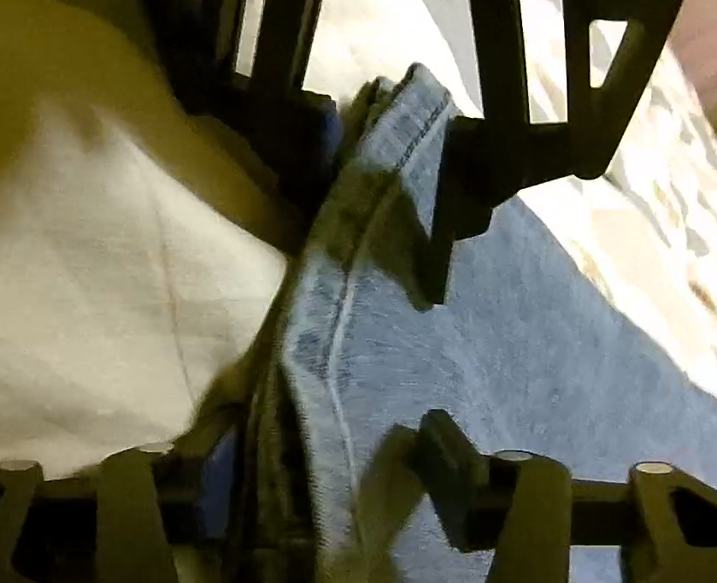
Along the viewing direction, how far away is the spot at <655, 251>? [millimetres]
445 mm.
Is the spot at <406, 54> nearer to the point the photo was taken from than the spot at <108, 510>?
No.
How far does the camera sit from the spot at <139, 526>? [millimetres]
73 mm.
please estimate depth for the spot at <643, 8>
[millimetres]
121 mm.
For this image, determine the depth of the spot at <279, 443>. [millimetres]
125 mm.
